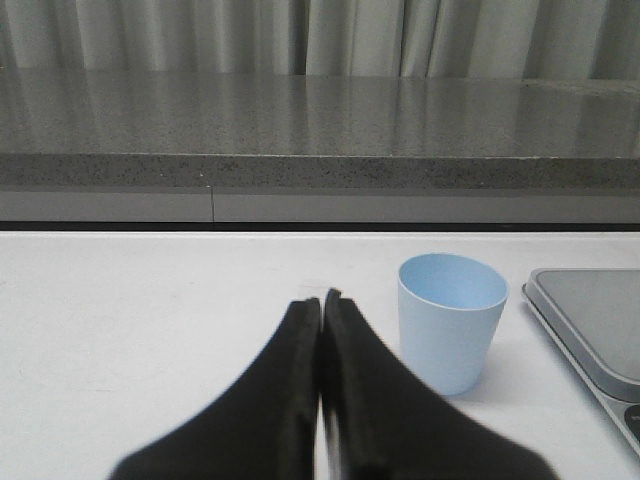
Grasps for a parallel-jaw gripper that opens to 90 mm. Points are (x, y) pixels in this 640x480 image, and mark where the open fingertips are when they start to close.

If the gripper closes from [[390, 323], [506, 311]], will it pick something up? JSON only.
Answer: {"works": true}

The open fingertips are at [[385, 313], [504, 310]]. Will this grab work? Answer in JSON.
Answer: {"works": true}

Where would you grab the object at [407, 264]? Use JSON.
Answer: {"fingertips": [[385, 301], [512, 325]]}

